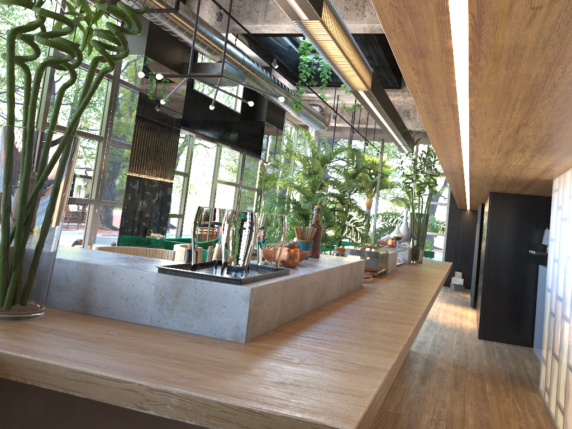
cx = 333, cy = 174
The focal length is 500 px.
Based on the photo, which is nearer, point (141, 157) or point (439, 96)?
point (439, 96)

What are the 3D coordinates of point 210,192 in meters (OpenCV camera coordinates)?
(-2.28, 0.33, 9.25)

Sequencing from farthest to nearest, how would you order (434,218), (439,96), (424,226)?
(434,218), (424,226), (439,96)

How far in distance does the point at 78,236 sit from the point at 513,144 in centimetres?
535

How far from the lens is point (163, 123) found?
22.9ft

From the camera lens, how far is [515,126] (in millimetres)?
2744

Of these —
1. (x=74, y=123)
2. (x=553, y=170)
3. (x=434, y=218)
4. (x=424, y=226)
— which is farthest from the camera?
(x=434, y=218)

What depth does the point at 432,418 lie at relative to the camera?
12.3ft

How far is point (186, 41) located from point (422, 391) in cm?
501

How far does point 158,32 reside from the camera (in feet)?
22.0

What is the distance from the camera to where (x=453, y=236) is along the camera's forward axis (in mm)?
12917

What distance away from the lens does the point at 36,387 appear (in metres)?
1.52

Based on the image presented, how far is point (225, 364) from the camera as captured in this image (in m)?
1.16

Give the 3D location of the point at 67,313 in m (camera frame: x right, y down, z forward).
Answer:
(-0.79, 0.41, 1.48)

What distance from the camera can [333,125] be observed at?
13.7 m

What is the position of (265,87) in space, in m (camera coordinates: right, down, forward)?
(-1.19, -1.52, 8.64)

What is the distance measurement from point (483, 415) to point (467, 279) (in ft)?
29.9

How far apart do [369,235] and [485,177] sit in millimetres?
8619

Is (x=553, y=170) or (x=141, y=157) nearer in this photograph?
(x=553, y=170)

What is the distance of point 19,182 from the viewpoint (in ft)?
4.33

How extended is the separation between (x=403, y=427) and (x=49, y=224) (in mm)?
3005

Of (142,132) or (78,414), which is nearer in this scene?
(78,414)

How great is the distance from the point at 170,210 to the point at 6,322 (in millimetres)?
6964
